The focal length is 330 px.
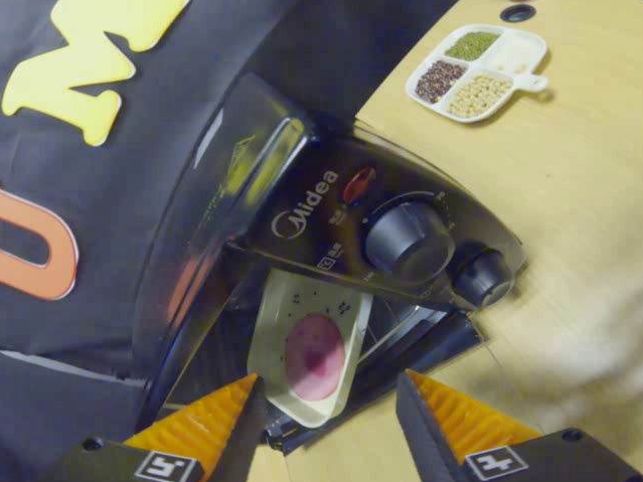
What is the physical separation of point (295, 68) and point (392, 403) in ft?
1.740

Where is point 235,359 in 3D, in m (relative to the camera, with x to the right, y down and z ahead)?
(-0.097, 0.151, 0.329)

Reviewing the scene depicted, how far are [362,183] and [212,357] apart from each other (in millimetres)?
296

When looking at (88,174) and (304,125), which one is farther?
(88,174)

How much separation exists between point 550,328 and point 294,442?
0.871 ft

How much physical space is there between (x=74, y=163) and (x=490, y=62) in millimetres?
700

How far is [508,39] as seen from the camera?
0.239 metres

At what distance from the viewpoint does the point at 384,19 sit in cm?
40.7

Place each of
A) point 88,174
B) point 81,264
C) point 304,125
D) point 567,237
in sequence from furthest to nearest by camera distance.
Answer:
point 81,264 → point 88,174 → point 567,237 → point 304,125

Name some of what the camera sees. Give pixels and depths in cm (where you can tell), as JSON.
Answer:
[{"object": "control knobs", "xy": [409, 237], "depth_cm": 12.0}, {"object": "pale plate", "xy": [310, 357]}]

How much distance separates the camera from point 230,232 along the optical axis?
119mm

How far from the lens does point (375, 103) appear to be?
0.443 m

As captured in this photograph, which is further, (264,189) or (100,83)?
(100,83)

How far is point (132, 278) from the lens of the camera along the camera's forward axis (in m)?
0.663

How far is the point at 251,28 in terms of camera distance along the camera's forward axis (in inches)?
16.26

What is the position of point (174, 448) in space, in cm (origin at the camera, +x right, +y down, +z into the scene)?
(-4.8, 7.5, 7.4)

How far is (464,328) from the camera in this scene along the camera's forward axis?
0.658ft

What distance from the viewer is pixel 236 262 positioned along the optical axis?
12.4 cm
